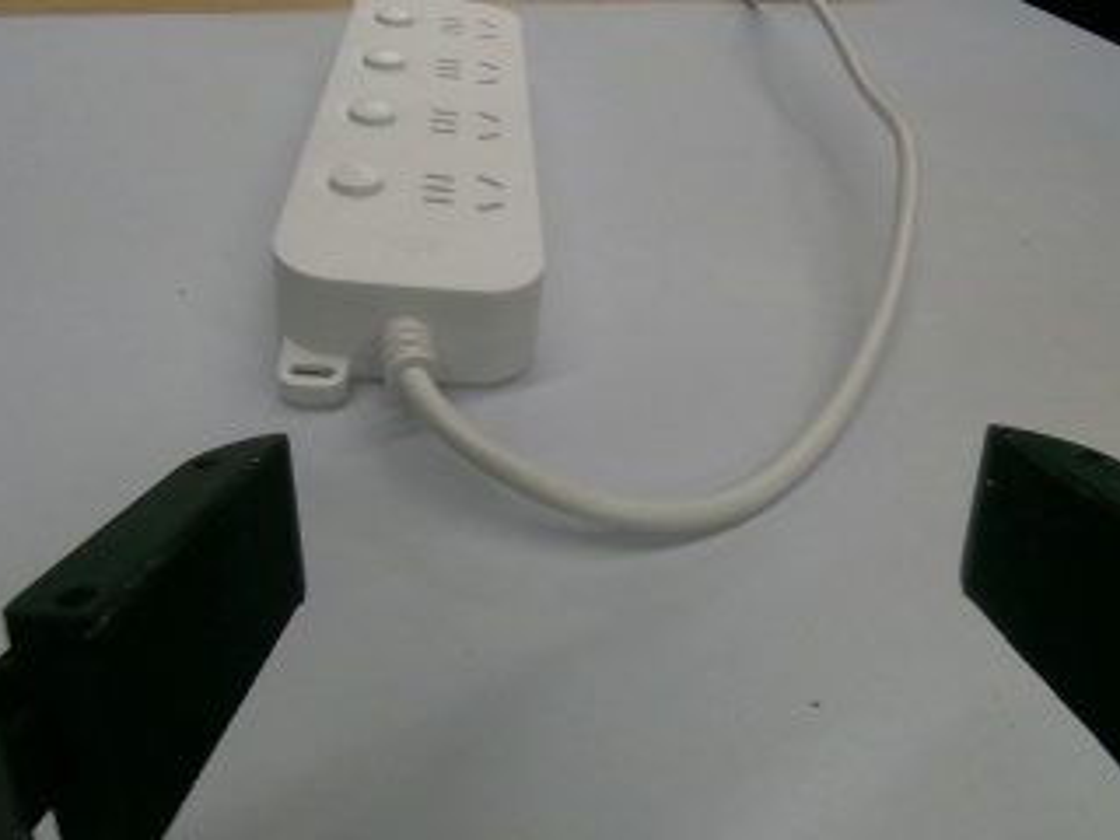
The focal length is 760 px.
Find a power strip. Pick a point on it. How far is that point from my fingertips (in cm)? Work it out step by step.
Where the fingertips would meet: pixel (618, 470), depth ~ 11.4 cm
Power strip: pixel (411, 218), depth ~ 19.8 cm
Ahead = object depth - fingertip depth = 19.8 - 11.4 = 8.4 cm
Right of the fingertips ~ -4.7 cm
Down from the fingertips ~ -6.0 cm
Distance = sqrt(ahead**2 + right**2 + down**2) = sqrt(8.4**2 + (-4.7)**2 + (-6.0)**2) = 11.3 cm
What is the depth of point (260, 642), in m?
0.087
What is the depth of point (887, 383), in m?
0.234
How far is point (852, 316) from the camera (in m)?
0.256
